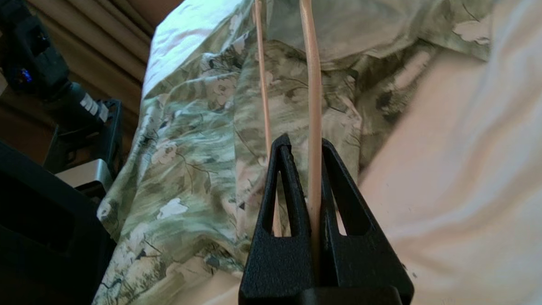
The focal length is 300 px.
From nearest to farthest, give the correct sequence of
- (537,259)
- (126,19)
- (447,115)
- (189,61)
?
(537,259)
(447,115)
(189,61)
(126,19)

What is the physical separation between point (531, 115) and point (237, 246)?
25.4 cm

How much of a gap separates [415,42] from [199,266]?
1.016 ft

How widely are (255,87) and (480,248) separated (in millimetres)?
316

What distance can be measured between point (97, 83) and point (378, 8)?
151.5cm

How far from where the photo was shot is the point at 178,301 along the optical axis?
0.997 feet

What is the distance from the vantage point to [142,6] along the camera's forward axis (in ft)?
4.464

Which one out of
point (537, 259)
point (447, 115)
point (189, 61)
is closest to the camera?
point (537, 259)

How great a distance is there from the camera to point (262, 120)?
37.5cm

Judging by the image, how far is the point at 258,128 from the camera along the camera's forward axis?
368 mm

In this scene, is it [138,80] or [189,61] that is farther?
[138,80]

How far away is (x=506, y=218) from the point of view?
0.193 m

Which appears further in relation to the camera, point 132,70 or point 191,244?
point 132,70

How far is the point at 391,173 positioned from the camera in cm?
25.6

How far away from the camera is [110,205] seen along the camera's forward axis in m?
0.417

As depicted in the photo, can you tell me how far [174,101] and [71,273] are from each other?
30.1 cm

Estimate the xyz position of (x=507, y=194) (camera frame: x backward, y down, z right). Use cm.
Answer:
(-19.9, 2.9, 16.3)

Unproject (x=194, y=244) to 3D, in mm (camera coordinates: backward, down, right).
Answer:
(-303, 93, -77)

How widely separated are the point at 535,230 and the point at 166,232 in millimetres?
317

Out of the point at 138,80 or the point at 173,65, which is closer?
the point at 173,65

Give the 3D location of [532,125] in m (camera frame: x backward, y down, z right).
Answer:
(-0.212, -0.020, 0.192)

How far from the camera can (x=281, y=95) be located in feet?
1.279

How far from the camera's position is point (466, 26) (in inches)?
10.71
